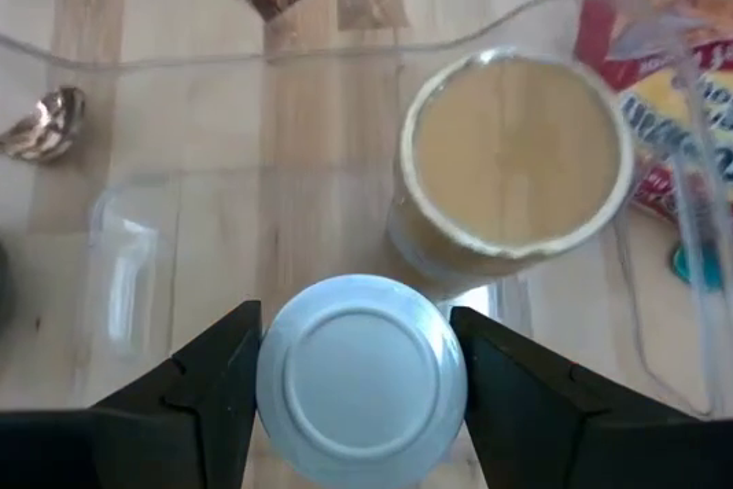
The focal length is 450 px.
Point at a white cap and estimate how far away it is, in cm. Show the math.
Location: (363, 381)
Endpoints: (257, 383), (466, 383)
Size in the image = 466 - 257 = 209 px
Real size ≈ 4.2 cm
Depth = focal length · real size / size in the image = 450 · 4.2 / 209 = 9.0 cm
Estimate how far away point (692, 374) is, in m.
0.203
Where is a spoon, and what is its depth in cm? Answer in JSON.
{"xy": [39, 138], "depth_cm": 23.7}
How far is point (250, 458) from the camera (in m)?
0.216
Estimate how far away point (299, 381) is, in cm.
8.9
